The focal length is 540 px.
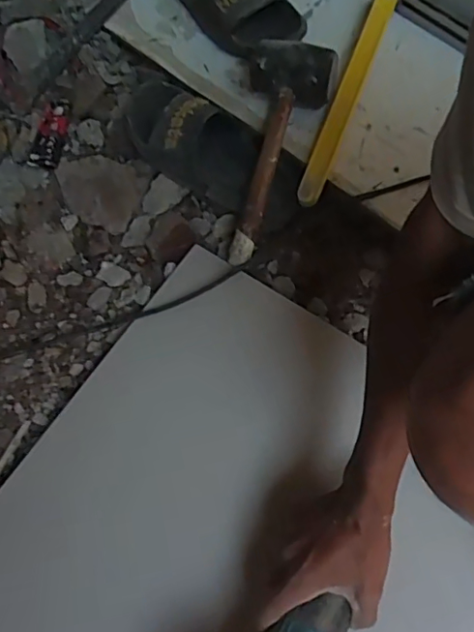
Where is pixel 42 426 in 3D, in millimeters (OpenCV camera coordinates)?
(-238, 135, 671)

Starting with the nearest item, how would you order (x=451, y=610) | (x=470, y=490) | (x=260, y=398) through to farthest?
(x=470, y=490) < (x=451, y=610) < (x=260, y=398)

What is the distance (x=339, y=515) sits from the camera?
0.463 m

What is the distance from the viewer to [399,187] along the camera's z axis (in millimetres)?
676

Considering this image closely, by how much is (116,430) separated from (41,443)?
0.090 metres

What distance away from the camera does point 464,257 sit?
0.355 meters

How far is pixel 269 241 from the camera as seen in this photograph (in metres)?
0.725

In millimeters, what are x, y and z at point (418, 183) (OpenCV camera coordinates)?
(228, -166, 674)

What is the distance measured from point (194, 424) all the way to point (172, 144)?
0.362 metres

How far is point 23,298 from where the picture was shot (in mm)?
722

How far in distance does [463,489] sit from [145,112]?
60.0 centimetres

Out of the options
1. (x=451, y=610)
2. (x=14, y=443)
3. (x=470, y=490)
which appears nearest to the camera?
(x=470, y=490)

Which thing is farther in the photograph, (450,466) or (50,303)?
(50,303)

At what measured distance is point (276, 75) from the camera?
673 millimetres

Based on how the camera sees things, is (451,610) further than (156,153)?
No

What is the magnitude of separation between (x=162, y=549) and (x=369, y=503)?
0.357 meters

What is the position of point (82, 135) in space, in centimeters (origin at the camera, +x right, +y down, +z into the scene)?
(-22.0, -25.7, 78.1)

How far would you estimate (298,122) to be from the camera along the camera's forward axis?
2.364 ft

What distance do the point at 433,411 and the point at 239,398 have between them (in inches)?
19.21

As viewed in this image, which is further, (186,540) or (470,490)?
(186,540)

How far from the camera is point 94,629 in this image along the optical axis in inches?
25.43

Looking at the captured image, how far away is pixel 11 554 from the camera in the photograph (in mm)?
642

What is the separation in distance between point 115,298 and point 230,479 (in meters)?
0.285
